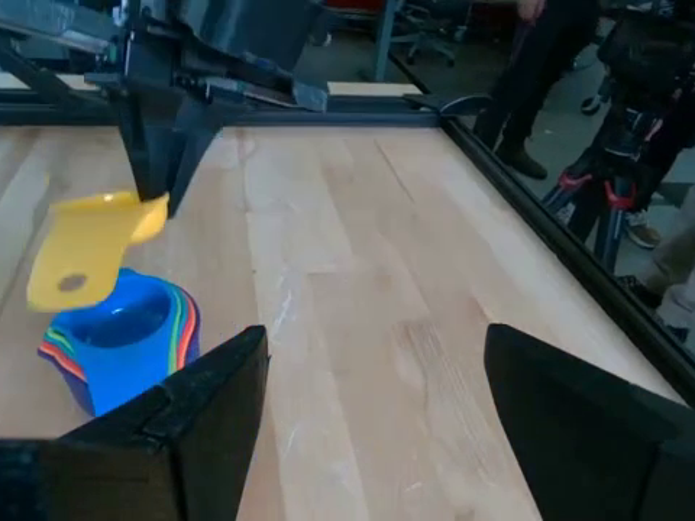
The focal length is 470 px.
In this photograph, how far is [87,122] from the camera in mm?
572

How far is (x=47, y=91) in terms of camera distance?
0.55 meters

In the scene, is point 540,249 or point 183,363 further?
point 540,249

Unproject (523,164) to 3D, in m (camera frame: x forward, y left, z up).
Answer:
(2.284, -0.841, 0.461)

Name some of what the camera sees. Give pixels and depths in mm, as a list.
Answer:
- yellow cup [81, 248]: 218 mm

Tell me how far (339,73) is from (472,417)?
2.94 m

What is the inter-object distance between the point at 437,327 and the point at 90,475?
348mm

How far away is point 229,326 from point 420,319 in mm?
150

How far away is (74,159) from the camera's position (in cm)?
50.6

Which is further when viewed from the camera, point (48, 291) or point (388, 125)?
point (388, 125)

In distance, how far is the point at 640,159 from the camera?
1.13m

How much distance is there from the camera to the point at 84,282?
205 mm

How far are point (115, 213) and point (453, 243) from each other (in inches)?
12.68

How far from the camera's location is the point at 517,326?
386 mm

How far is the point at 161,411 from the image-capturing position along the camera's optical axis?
6.3 cm

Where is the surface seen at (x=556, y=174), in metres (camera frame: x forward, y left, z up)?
(2.277, -0.996, 0.411)

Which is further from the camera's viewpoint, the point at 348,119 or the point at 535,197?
the point at 348,119

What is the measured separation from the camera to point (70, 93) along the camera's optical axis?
55.8 cm
